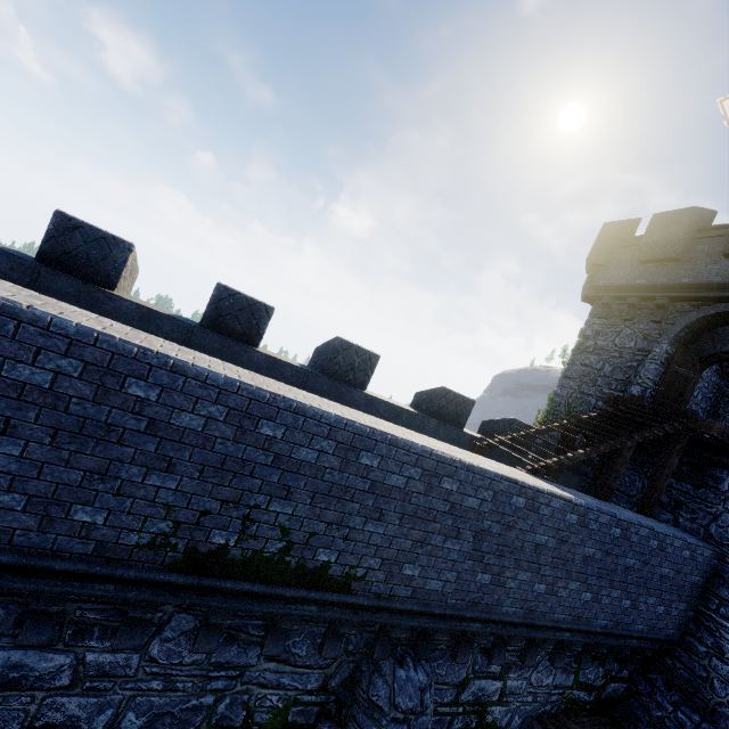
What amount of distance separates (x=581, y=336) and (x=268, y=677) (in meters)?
15.7

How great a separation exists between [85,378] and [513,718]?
11.1 m

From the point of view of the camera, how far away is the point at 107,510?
406 cm

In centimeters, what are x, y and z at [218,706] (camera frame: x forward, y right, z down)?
(555, -223, 521)

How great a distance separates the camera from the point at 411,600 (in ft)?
19.4

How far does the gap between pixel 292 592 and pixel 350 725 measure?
10.2 feet

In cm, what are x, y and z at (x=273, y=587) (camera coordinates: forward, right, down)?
(495, -123, 302)

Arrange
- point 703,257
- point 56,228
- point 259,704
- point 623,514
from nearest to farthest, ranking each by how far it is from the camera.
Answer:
point 259,704 < point 56,228 < point 623,514 < point 703,257

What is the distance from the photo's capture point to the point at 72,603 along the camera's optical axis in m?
4.55

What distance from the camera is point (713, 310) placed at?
459 inches

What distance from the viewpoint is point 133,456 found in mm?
4059

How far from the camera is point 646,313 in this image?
44.2 ft

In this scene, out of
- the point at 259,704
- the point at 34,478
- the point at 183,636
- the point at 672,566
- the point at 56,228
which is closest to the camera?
the point at 34,478

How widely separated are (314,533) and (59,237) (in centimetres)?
714

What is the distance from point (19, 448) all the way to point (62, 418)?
1.52 ft

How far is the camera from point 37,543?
387 cm

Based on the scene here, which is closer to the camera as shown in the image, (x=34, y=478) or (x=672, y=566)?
(x=34, y=478)

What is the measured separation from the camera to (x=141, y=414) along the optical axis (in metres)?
4.01

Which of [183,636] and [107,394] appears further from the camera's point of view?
[183,636]

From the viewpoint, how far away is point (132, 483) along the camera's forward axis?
4105 mm

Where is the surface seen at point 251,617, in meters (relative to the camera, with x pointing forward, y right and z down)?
(5.48, -1.71, 3.81)

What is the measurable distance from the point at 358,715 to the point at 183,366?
640 cm

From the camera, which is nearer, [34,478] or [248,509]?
[34,478]
